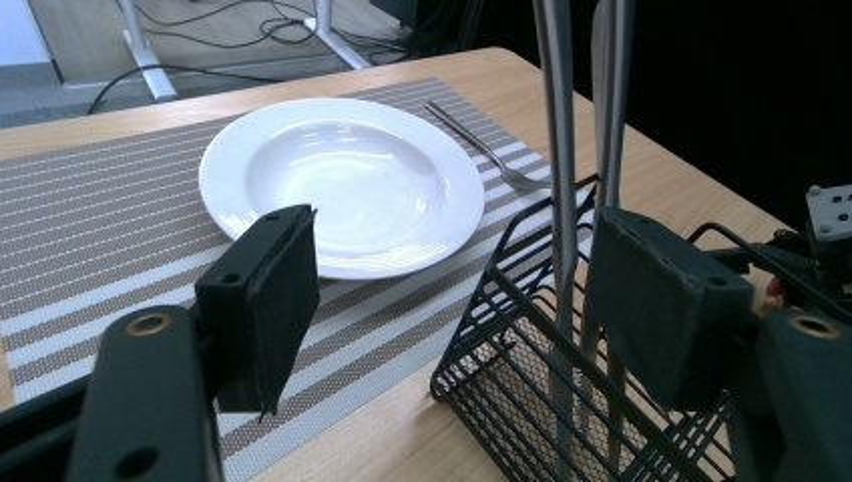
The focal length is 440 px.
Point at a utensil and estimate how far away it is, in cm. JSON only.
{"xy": [515, 179], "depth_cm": 42.1}
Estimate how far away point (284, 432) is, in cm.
22.9
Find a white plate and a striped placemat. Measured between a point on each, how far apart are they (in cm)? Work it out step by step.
White plate: at (346, 155), depth ~ 38.5 cm
Striped placemat: at (113, 239), depth ~ 29.1 cm
Offset across the image ~ 15.9 cm
Depth offset = 38.5 - 29.1 = 9.4 cm
Distance = sqrt(offset across the image**2 + depth offset**2) = sqrt(15.9**2 + 9.4**2) = 18.5 cm
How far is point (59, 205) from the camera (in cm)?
30.3
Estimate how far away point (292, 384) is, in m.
0.248
